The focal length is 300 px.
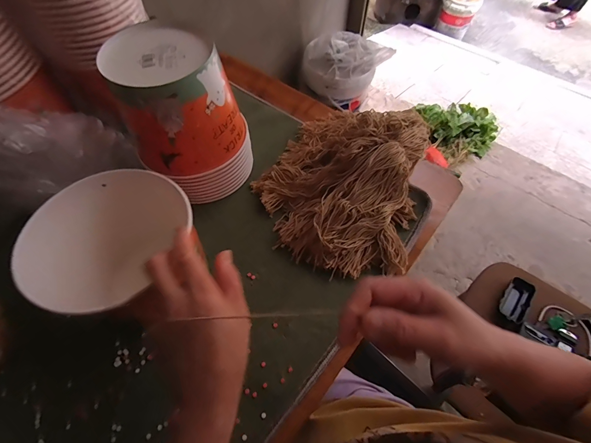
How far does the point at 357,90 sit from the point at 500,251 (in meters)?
0.881

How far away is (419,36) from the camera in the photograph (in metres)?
2.344

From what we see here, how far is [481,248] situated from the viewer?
119.4cm

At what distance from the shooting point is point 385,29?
2293 millimetres

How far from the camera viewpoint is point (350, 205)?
40.4 cm

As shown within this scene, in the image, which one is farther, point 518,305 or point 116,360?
point 518,305

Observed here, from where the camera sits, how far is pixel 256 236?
446 millimetres

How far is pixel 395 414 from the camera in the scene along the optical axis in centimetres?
39.0

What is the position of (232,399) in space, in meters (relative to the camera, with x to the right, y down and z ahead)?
(-0.050, 0.141, 0.233)

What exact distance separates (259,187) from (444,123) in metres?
1.227

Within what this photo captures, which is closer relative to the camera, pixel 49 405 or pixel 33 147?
pixel 49 405

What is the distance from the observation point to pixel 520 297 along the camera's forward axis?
686 millimetres

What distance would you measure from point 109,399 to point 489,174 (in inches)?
61.41

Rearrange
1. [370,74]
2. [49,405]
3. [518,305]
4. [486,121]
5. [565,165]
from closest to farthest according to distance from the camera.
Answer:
[49,405]
[518,305]
[370,74]
[486,121]
[565,165]

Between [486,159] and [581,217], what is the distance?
44.0 centimetres

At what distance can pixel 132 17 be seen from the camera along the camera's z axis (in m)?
0.418

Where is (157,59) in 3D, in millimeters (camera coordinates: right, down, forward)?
(-161, -190, 346)

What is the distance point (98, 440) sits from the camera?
1.059 ft

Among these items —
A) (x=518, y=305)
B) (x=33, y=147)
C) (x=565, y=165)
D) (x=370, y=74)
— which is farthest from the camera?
(x=565, y=165)

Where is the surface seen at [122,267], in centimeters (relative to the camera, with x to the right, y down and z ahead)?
(-20.0, 5.4, 34.3)

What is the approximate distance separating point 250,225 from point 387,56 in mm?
1025

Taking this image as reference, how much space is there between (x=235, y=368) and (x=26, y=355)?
0.301 m

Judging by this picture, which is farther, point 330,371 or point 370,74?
point 370,74
